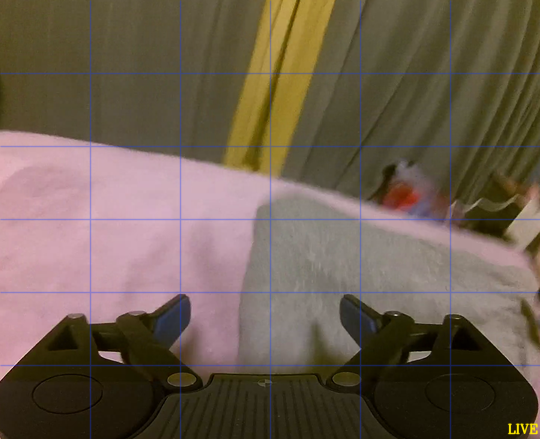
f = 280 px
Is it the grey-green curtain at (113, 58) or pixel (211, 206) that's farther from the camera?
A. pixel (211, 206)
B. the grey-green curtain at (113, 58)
B

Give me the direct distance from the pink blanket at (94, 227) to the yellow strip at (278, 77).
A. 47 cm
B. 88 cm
B

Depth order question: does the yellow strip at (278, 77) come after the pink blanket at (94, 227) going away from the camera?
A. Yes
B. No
A

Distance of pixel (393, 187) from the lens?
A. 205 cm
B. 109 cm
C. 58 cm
B

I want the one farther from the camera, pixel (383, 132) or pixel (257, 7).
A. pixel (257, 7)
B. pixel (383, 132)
B

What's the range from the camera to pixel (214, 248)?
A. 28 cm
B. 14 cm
A

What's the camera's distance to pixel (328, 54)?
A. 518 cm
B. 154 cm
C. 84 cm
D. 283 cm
C

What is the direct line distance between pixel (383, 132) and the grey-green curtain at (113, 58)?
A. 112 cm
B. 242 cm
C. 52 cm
A

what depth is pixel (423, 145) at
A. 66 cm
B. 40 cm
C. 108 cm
C

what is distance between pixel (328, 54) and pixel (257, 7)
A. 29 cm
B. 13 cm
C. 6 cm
A

